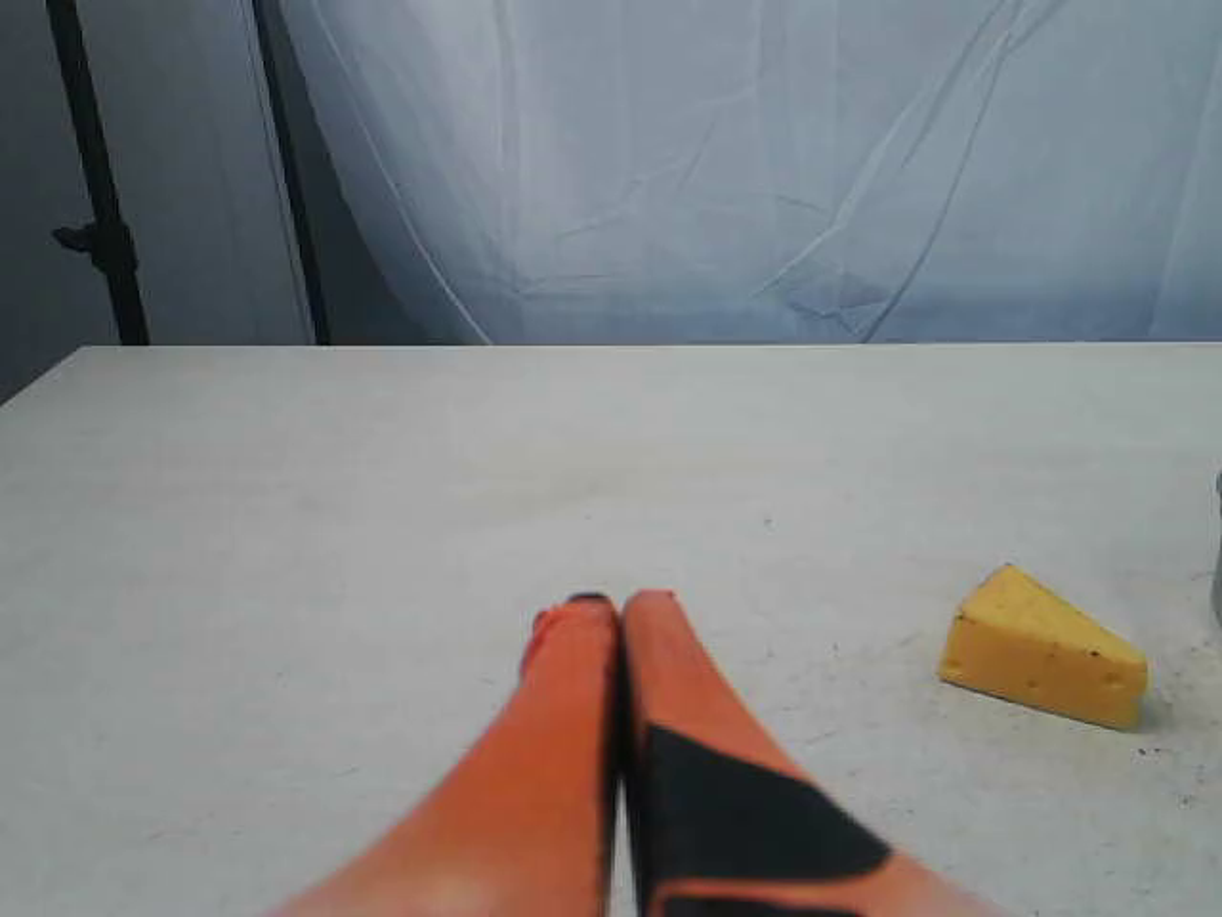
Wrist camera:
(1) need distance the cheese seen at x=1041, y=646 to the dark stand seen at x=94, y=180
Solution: approx 0.701 meters
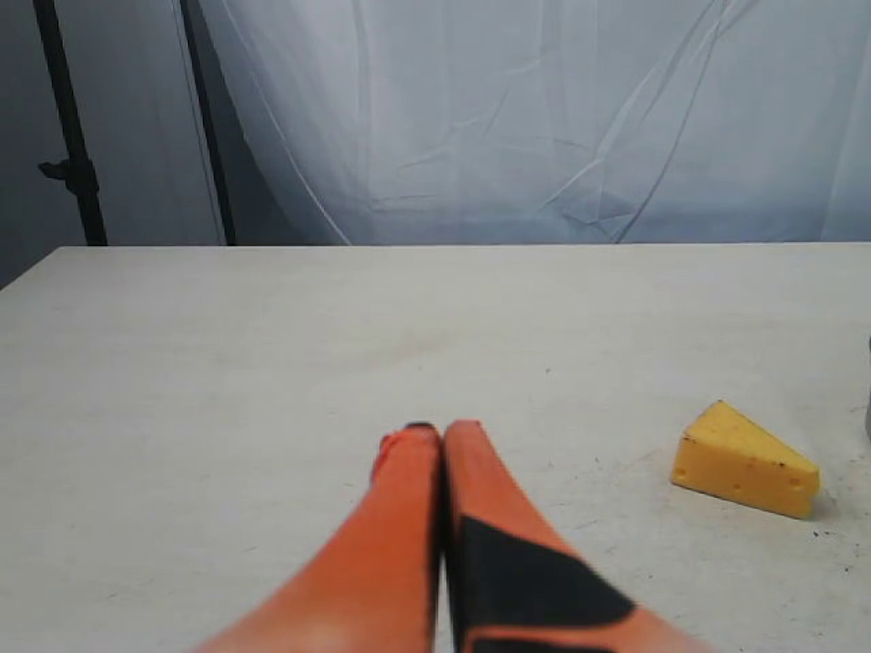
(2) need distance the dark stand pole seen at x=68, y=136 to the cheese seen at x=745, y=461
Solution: approx 0.701 meters
